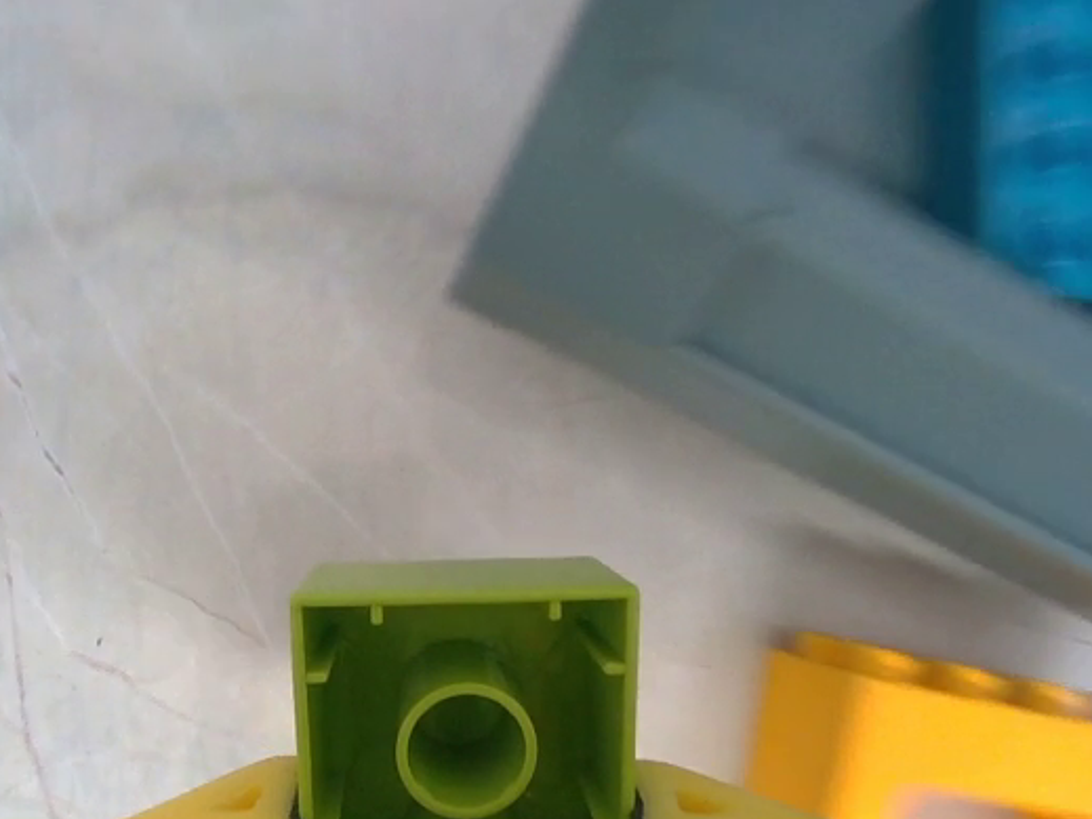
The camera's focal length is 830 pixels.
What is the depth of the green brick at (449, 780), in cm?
7.7
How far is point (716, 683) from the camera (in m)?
0.16
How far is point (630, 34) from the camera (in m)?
0.09
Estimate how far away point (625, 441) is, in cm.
15.5
